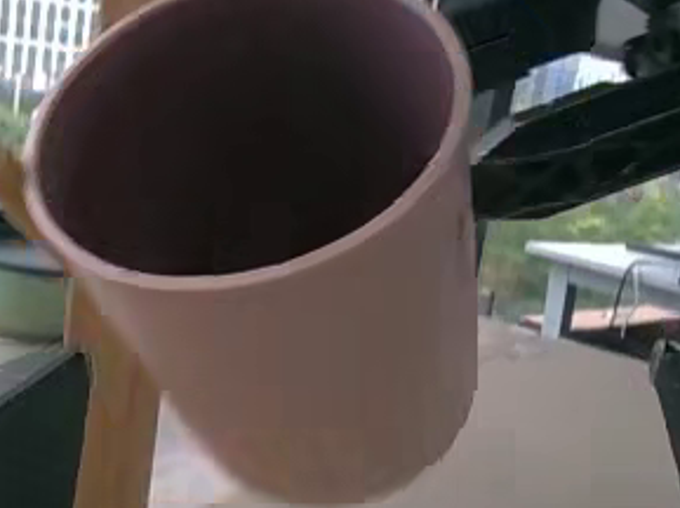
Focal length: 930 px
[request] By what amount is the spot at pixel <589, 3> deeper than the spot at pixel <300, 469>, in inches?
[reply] 4.0
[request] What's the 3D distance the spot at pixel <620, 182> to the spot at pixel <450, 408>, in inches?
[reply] 3.4
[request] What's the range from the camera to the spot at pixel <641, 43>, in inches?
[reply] 10.1
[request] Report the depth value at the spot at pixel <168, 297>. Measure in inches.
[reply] 4.7
